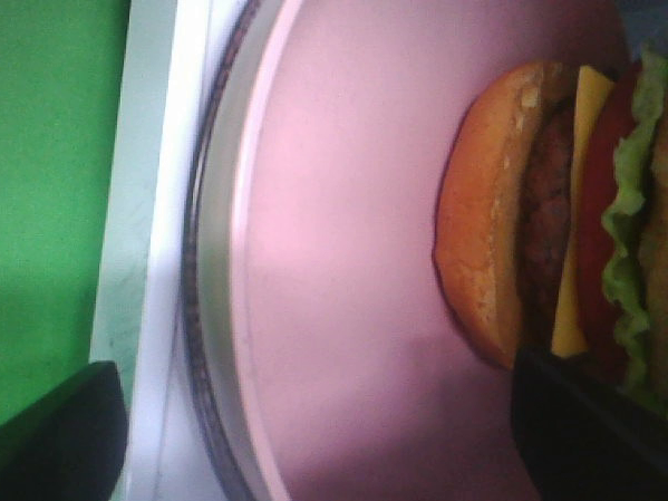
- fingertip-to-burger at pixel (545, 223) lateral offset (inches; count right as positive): 2.7
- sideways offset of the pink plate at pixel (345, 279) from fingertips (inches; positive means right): 0.4
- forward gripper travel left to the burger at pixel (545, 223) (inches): 2.0
